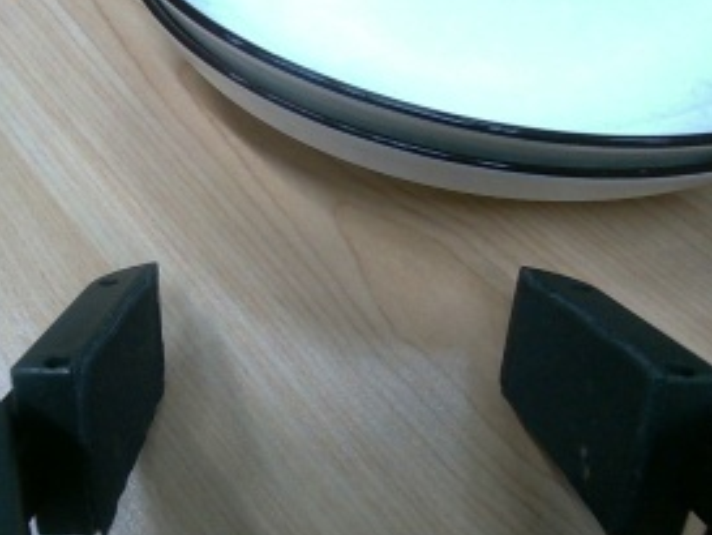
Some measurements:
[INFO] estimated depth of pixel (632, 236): 130mm
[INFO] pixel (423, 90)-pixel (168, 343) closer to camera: Pixel (168, 343)
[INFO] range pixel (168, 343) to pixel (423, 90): 81mm
